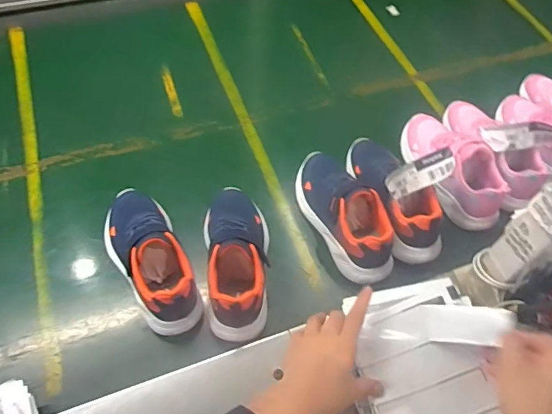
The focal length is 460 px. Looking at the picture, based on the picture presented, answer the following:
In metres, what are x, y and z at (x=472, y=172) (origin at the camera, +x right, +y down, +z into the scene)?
(0.297, -0.053, 0.698)

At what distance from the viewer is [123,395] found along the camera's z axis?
1.734 feet

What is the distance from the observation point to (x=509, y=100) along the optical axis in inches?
32.04

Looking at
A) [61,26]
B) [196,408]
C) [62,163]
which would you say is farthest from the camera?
[61,26]

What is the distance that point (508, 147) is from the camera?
0.691 meters

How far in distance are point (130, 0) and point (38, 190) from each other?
47.8cm

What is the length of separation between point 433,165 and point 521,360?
0.902ft

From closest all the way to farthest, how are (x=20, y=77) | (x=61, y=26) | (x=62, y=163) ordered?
(x=62, y=163) → (x=20, y=77) → (x=61, y=26)

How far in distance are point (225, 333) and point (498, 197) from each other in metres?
0.425

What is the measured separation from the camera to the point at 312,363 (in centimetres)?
49.2

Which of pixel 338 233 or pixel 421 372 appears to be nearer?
pixel 421 372

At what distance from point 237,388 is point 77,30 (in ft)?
2.447

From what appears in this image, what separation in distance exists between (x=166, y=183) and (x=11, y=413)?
45.0 cm

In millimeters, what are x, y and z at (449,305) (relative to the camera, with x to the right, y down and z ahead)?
(203, 115, 542)

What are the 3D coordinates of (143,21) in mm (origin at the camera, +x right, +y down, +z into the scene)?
(-263, -369, 917)

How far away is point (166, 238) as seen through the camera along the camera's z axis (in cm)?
56.7

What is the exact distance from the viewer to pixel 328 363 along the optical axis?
1.602ft

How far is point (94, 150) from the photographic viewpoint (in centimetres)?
75.0

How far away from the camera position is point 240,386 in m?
0.535

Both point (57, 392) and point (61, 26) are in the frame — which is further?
point (61, 26)

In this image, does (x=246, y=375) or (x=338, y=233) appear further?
(x=338, y=233)

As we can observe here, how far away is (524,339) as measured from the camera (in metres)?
0.464

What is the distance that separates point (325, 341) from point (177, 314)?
18.0 cm
